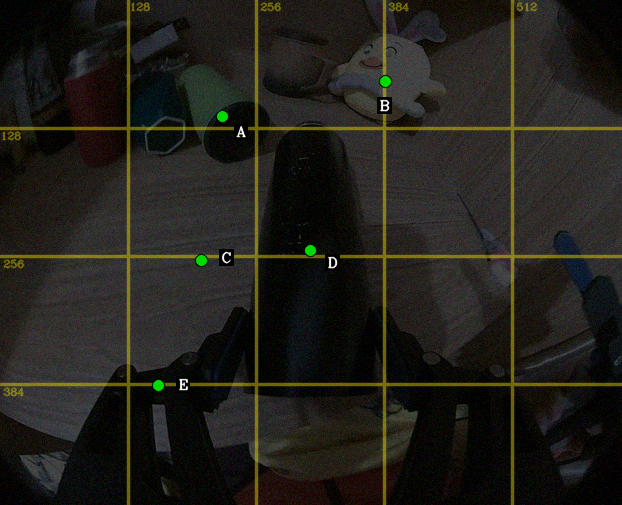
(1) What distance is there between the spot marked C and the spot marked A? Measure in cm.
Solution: roughly 11.9 centimetres
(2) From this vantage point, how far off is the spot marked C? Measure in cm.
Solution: roughly 15.4 centimetres
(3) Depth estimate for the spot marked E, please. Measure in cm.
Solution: roughly 6.1 centimetres
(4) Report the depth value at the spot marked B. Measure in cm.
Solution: roughly 28.9 centimetres
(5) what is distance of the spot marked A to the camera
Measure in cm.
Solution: roughly 16.6 centimetres
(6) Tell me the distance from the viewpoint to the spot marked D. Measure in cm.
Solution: roughly 10.7 centimetres
